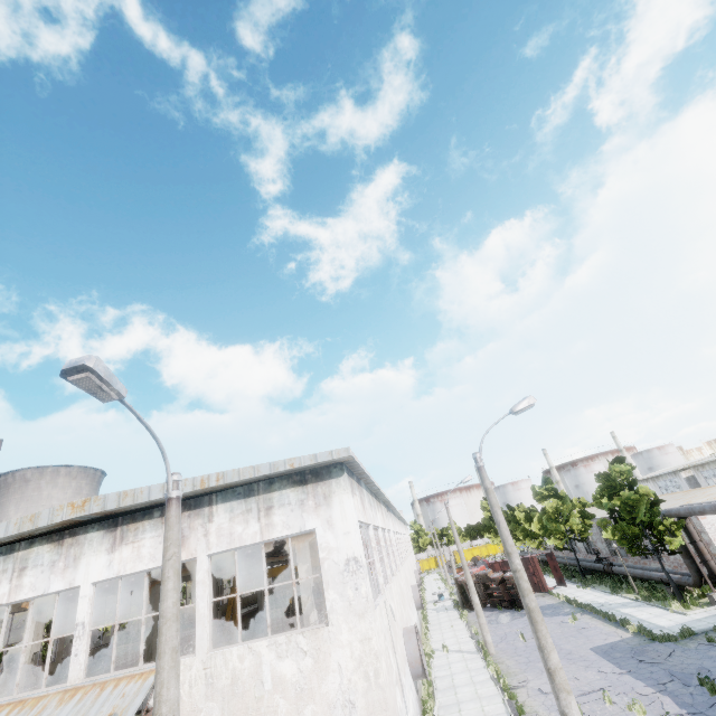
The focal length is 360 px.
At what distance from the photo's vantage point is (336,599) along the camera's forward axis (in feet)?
35.2

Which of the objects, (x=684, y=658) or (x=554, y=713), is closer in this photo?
(x=554, y=713)

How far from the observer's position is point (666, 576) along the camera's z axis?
25.1m

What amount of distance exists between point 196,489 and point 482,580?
1289 inches

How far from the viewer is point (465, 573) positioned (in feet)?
78.7

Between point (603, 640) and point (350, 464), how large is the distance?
1965 centimetres

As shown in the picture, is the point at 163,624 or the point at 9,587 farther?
the point at 9,587

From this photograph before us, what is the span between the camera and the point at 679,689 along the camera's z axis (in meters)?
13.7

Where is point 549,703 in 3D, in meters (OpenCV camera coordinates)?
(8.03, 14.44, 14.98)

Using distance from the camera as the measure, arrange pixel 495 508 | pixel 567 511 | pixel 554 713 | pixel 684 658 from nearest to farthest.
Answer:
1. pixel 495 508
2. pixel 554 713
3. pixel 684 658
4. pixel 567 511

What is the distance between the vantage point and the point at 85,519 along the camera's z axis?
1304 cm

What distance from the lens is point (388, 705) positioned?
955 centimetres

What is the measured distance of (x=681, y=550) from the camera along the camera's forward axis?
2294 centimetres

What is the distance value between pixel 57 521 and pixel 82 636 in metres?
3.72

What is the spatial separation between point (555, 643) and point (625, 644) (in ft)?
12.8

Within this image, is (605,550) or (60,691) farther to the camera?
(605,550)

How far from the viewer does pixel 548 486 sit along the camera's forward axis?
3806 cm

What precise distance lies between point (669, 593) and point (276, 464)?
101ft

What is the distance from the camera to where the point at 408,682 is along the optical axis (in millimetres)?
14625

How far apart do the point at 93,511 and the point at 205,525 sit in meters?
3.98

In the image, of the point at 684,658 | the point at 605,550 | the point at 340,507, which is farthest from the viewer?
the point at 605,550

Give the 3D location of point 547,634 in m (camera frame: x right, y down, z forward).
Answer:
(4.78, 6.99, 9.03)

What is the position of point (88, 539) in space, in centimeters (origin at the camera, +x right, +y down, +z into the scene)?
(-951, 643, 1266)
